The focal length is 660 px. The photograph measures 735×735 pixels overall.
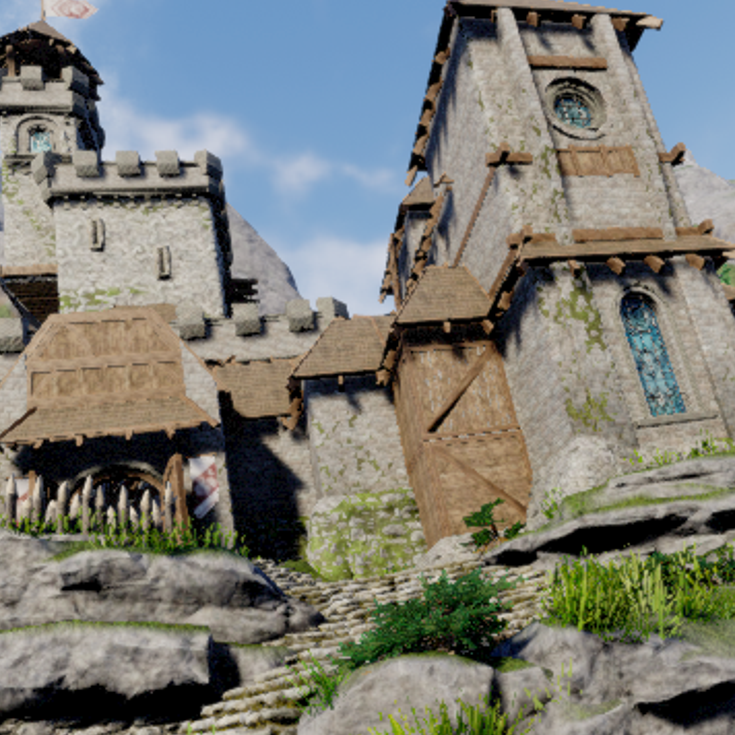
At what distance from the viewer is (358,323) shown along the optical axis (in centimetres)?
2554

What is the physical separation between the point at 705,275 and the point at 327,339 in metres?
12.6

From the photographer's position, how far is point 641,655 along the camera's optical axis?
6383 millimetres

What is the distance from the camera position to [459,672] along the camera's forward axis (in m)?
5.93

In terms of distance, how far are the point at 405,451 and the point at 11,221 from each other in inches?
1585

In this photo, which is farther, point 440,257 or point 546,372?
point 440,257

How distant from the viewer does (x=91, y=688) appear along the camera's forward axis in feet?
34.6

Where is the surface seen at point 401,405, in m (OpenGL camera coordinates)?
(1.19, -1.33, -21.68)

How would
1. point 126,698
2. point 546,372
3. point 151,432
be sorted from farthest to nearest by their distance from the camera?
point 151,432, point 546,372, point 126,698

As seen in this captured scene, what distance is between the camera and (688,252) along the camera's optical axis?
61.9ft

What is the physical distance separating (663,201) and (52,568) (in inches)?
728

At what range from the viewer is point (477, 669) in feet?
19.9

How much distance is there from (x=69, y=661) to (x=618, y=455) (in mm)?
12468

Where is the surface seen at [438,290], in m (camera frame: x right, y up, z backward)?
(2.44, 2.41, -22.16)

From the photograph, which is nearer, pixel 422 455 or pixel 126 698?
pixel 126 698

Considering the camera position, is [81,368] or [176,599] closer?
[176,599]

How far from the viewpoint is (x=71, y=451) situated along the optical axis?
69.3 ft

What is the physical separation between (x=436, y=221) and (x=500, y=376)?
836 cm

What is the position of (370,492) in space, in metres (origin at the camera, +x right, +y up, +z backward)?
(0.16, -4.12, -21.27)

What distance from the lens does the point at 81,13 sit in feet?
207

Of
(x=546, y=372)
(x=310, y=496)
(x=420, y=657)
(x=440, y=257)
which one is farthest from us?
(x=440, y=257)

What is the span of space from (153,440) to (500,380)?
1099cm

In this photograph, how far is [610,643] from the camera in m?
6.56
